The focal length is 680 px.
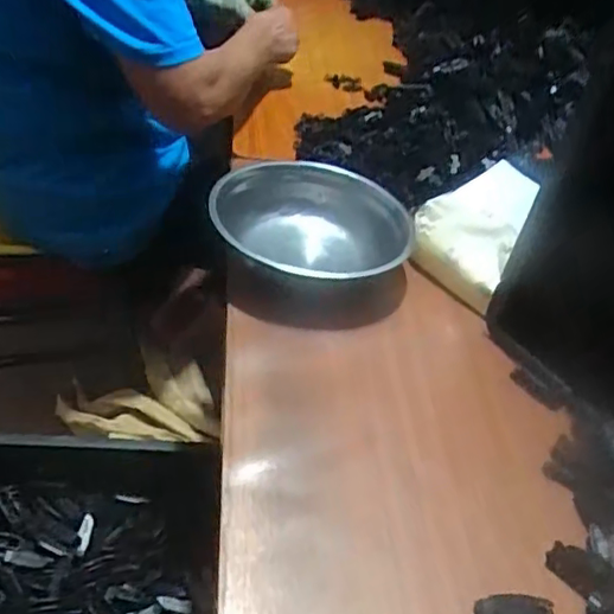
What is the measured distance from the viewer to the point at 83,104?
0.876m

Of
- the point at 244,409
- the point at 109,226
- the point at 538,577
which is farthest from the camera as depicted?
the point at 109,226

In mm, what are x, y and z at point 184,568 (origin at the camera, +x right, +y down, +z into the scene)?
(-151, 323, 835)

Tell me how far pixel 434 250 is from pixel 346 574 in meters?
0.378

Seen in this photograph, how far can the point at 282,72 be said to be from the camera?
1134 mm

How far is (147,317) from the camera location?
4.894 feet

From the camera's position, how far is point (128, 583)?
809 mm

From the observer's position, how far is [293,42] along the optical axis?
111.6cm

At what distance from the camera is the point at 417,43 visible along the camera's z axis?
134.8 cm

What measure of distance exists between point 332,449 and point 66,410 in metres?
0.714

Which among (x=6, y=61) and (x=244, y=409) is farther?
(x=6, y=61)

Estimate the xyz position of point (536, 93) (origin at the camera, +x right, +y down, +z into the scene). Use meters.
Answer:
(0.390, -0.364, 1.167)

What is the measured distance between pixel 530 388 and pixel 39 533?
62.1 cm

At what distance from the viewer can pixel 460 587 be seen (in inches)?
18.15

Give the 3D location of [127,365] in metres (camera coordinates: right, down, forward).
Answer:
(-0.297, 0.097, 1.121)

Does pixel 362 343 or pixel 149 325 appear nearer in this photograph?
pixel 362 343

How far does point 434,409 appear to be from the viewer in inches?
23.50

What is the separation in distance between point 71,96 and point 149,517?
1.804 feet

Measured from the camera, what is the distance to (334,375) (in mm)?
597

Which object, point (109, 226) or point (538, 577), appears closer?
point (538, 577)

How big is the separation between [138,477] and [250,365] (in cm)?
39.7

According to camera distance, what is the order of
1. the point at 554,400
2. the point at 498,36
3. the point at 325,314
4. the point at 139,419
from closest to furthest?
1. the point at 554,400
2. the point at 325,314
3. the point at 139,419
4. the point at 498,36

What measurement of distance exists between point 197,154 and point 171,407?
0.405 m
